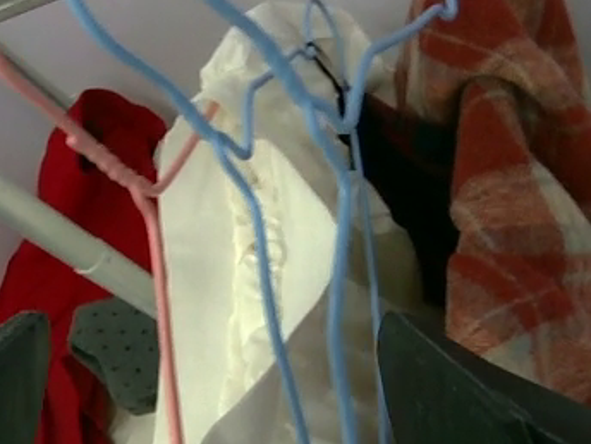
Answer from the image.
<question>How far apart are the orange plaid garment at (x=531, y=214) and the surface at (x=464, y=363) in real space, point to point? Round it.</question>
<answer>19cm</answer>
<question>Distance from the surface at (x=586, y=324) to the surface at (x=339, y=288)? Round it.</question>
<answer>10cm</answer>
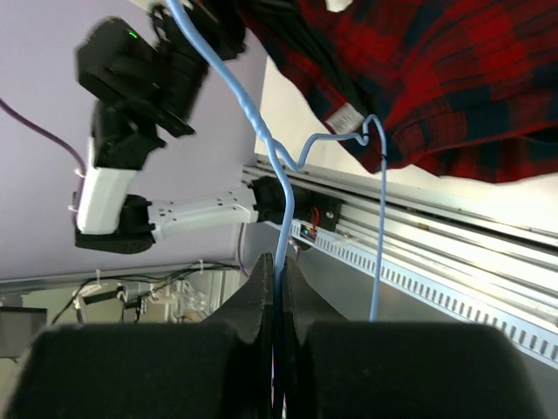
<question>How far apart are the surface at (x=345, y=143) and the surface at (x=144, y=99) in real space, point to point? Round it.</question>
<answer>27cm</answer>
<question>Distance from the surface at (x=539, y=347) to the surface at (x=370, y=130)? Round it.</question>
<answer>34cm</answer>
